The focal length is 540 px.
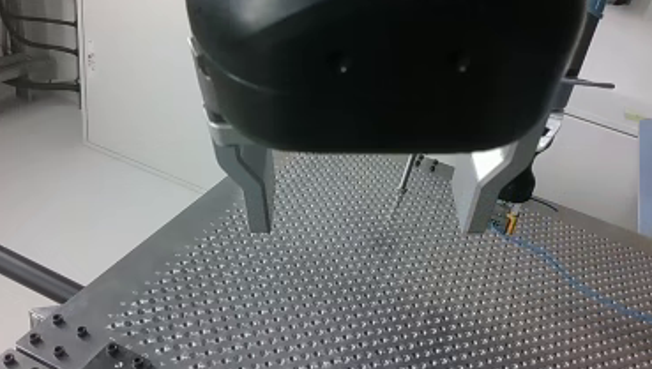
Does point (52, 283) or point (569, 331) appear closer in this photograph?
point (52, 283)

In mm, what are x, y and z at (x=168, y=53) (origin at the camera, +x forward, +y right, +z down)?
(1731, -503, -418)

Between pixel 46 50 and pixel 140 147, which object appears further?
pixel 46 50

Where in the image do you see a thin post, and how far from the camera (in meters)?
(405,177), 0.908 meters

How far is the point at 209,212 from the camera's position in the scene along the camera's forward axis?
75.7 centimetres

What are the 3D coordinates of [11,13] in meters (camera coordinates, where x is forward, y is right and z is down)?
(2.002, -1.162, -0.633)

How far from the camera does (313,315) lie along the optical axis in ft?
2.072

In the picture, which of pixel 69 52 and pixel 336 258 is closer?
pixel 336 258

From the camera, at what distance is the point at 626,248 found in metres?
0.915

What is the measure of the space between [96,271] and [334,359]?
46.43 inches

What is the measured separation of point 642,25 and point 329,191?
0.911m

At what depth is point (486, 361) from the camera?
2.062 feet

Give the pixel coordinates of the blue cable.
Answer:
[601,299]

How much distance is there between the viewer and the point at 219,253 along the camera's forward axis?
69.0 cm

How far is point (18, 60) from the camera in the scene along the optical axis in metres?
2.076

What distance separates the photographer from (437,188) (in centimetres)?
95.6

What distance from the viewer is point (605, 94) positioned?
134.5 centimetres

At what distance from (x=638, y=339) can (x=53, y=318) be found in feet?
2.365

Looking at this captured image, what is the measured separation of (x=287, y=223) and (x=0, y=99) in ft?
6.348
